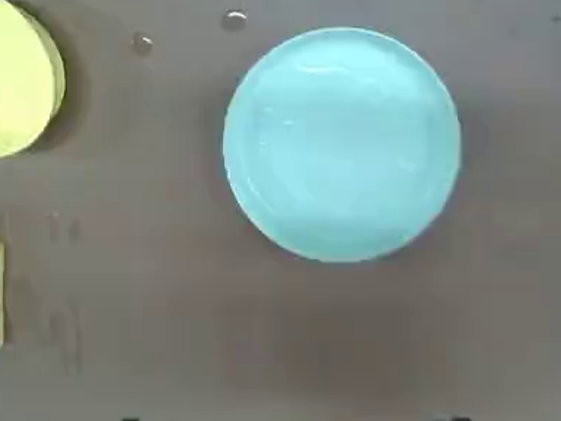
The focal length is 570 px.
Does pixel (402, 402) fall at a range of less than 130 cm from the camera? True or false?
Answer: True.
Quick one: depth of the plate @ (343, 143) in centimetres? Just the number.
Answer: 45.6
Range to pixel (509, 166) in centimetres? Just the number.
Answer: 45.0
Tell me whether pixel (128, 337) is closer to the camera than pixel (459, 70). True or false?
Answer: False.
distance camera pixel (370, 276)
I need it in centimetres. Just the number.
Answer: 49.2
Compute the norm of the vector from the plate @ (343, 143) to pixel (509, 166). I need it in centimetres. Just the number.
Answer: 13.8
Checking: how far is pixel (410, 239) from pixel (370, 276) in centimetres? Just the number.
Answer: 5.6
